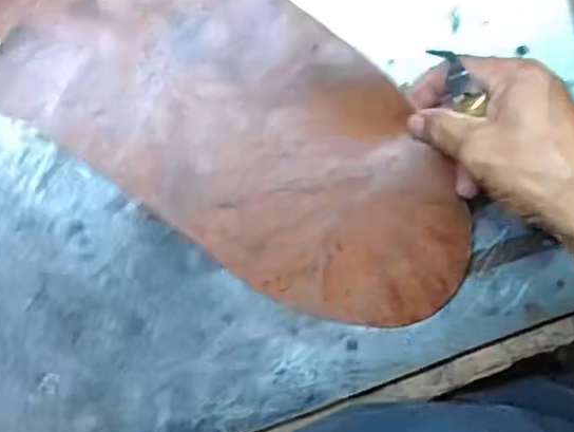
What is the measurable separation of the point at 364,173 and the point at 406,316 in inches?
3.56

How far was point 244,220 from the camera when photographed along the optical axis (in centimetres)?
42.8

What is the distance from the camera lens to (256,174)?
42.7cm

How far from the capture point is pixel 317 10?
0.43 meters

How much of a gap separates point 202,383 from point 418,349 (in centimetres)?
13.3

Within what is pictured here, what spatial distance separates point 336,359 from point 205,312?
0.09 metres

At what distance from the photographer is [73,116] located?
1.381ft

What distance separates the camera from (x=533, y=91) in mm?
347

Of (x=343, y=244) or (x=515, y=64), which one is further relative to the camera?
(x=343, y=244)

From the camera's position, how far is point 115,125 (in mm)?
423

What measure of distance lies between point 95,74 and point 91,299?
0.448 ft

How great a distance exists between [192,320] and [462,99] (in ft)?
0.68

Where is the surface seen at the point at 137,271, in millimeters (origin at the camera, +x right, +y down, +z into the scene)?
(-91, 34, 428)

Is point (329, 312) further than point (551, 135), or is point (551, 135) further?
point (329, 312)

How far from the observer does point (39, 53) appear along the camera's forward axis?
41.7 cm

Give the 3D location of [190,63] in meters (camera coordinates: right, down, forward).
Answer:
(-0.059, -0.093, 0.423)

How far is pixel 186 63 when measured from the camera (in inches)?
16.64

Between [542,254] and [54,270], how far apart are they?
0.30 meters

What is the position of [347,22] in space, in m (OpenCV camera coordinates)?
(0.038, -0.122, 0.431)

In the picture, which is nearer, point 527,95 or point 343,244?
point 527,95

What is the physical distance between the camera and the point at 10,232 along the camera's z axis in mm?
422
